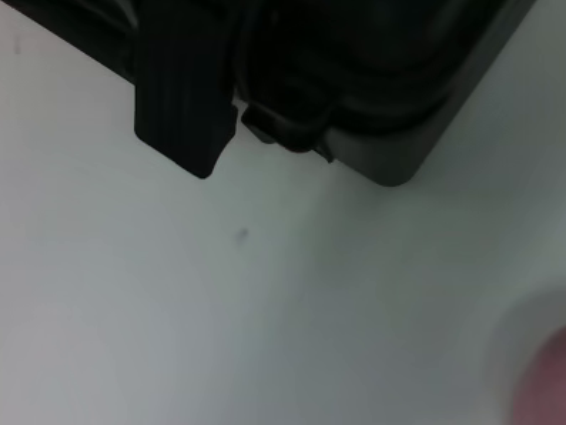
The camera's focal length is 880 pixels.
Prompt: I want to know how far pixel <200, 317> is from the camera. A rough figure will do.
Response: 12 inches.

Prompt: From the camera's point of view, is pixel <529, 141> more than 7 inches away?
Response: Yes.

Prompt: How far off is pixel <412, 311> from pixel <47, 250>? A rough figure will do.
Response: 5 inches.

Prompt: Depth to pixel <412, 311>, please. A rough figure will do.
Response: 12 inches.

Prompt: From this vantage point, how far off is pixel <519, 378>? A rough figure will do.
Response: 12 inches.

